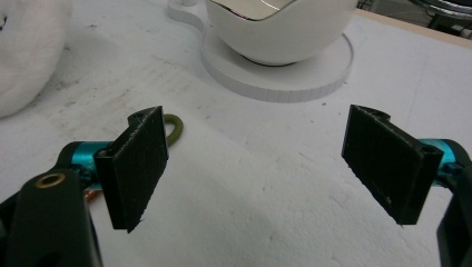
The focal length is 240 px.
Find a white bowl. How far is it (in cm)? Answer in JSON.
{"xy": [277, 30], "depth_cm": 18.2}
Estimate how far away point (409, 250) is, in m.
0.15
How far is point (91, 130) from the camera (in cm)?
20.0
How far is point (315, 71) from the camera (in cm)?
23.7
